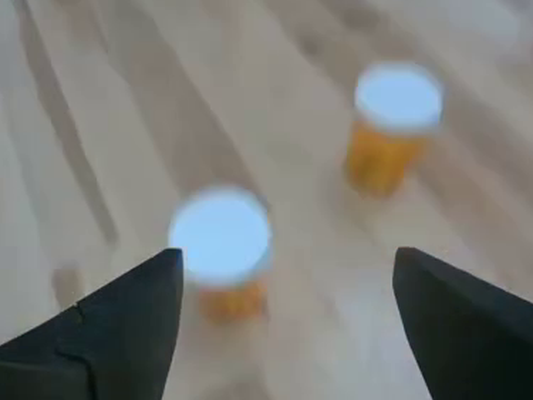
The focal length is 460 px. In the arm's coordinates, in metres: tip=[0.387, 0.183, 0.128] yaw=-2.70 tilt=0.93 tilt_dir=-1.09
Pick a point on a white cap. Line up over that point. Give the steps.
White cap: at (221, 234)
Going straight down, the gripper lands at: (280, 378)
Error right in the image ≈ -0.026 m
Error up in the image ≈ 0.048 m
Image right, in the arm's axes = (cos(yaw), sin(yaw)) = (cos(-2.70), sin(-2.70)) = (-0.904, -0.427)
Image up, in the arm's axes = (-sin(yaw), cos(yaw)) = (0.427, -0.904)
Move = error right × image right + error up × image up = -0.026 × (-0.904, -0.427) + 0.048 × (0.427, -0.904) = (0.044, -0.032) m
Goal = tip + move = (0.387, 0.183) + (0.044, -0.032) = (0.431, 0.151) m
Distance to move = √(0.044² + (-0.032)²) = 0.054 m
Already lined up (within 0.02 m)? 0.054 ≥ 0.02, so no
